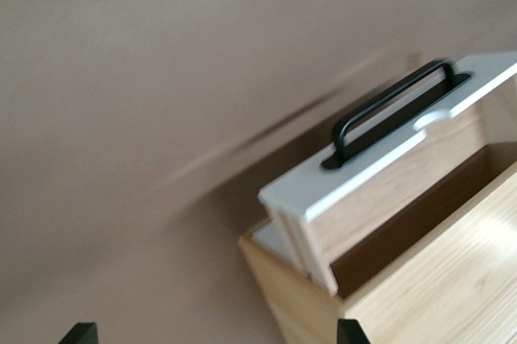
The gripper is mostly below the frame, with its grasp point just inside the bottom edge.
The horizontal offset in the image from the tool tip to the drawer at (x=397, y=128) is 0.153 m to the right.
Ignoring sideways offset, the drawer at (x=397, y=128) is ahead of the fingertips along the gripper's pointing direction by 0.224 m.
